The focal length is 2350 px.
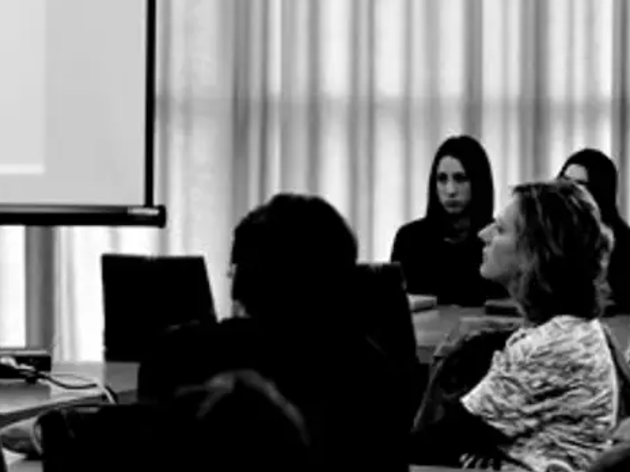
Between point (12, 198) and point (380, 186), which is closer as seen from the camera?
point (12, 198)

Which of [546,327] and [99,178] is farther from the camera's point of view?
[99,178]

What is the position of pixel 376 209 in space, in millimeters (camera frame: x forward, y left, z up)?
(8649, -225, 97)

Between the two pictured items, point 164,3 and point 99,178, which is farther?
point 164,3

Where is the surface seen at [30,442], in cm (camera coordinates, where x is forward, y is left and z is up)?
(429, 52, -38)

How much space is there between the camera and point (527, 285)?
458 centimetres

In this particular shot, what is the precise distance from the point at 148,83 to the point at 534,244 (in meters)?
2.62

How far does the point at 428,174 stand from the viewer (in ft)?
28.4

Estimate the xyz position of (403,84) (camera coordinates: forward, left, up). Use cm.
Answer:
(862, -32, 55)

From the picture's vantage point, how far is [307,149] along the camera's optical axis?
8691 mm

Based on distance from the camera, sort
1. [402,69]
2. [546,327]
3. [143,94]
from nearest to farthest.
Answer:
1. [546,327]
2. [143,94]
3. [402,69]

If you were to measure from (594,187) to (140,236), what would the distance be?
2074mm

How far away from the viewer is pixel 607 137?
8.53 m

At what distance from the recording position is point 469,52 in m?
8.55

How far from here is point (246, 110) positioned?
8726mm

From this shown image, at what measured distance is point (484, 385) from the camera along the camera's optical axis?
4.56 meters

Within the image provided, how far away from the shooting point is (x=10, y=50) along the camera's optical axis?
7041 mm

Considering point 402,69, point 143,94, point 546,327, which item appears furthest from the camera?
point 402,69

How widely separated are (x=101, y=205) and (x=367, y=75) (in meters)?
1.90

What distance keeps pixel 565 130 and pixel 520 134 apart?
0.53 feet

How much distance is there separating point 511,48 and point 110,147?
6.77ft

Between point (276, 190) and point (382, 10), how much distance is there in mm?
790

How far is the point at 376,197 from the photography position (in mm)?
8658
